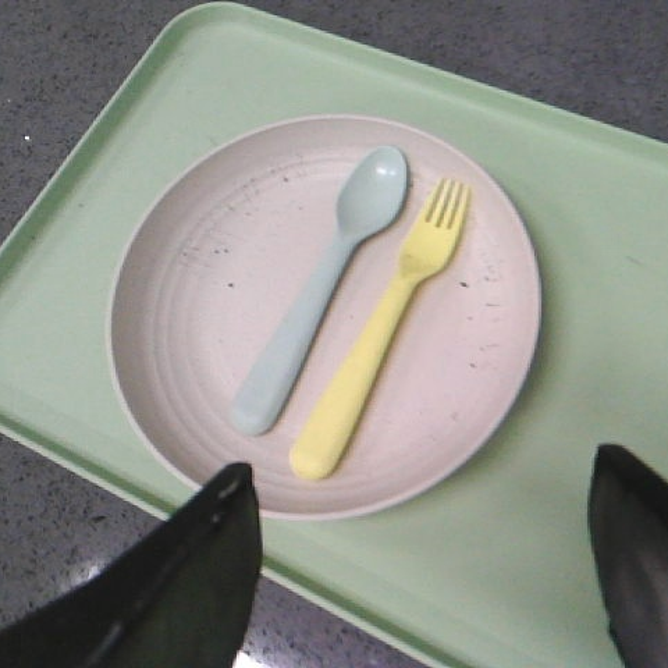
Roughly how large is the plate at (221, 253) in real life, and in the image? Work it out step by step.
Physical size: about 19.5 cm
Edges: (109, 317), (539, 317)
Size in pixels = 539 - 109 = 430 px
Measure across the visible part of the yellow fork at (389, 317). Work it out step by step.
Physical size: about 16.1 cm
Edges: (303, 477), (462, 184)
Size in pixels = sqrt((462 - 303)^2 + (477 - 184)^2) = 333 px
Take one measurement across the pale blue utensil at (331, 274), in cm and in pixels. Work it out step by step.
Physical size: about 15.8 cm
Edges: (250, 434), (396, 149)
Size in pixels = sqrt((396 - 250)^2 + (434 - 149)^2) = 320 px
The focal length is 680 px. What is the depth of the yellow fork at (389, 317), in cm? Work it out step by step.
Depth = focal length * physical size / size in pixels = 680 * 16.1 / 333 = 32.9 cm
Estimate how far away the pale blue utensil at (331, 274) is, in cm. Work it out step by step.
Depth = focal length * physical size / size in pixels = 680 * 15.8 / 320 = 33.6 cm
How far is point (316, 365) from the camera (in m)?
0.33
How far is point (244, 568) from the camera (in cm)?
10.1
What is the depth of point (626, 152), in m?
0.36
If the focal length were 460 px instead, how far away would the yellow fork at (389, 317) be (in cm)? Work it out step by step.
Depth = focal length * physical size / size in pixels = 460 * 16.1 / 333 = 22.2 cm
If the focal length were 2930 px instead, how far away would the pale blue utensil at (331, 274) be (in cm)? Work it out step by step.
Depth = focal length * physical size / size in pixels = 2930 * 15.8 / 320 = 144.7 cm
